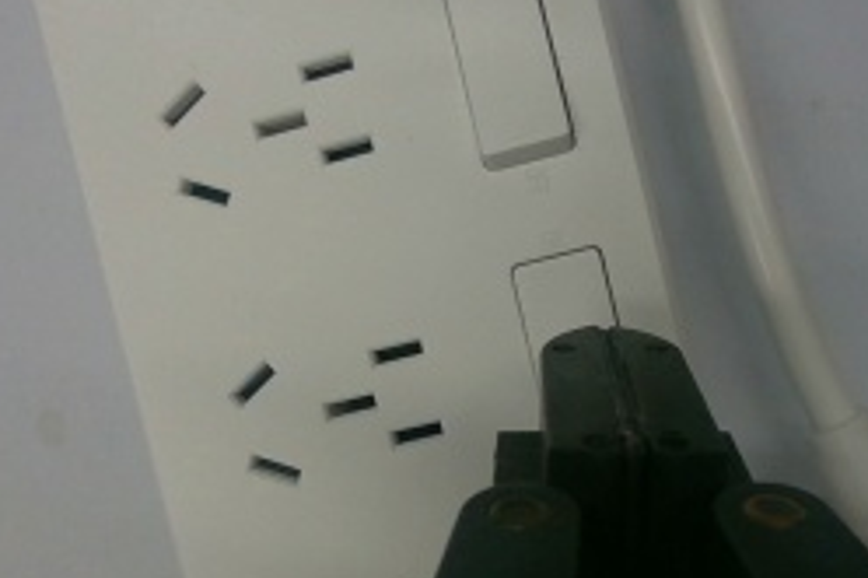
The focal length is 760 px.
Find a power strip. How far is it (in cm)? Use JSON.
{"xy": [341, 92], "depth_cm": 11.4}
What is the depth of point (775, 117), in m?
0.134
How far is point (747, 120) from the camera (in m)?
0.115
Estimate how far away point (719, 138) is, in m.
0.116
